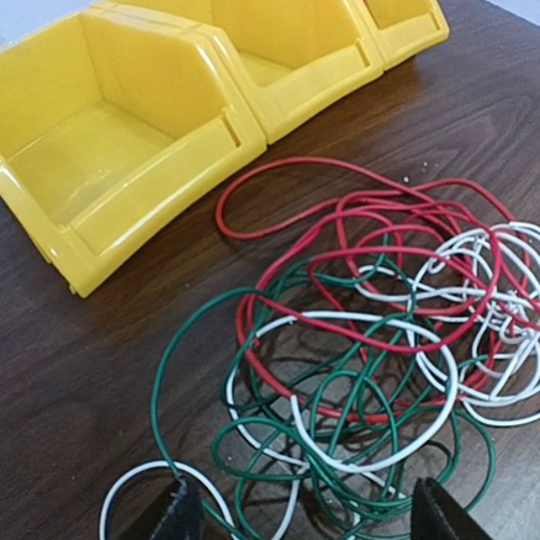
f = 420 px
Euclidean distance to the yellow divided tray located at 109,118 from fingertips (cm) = 27.6
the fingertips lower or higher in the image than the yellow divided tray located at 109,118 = lower
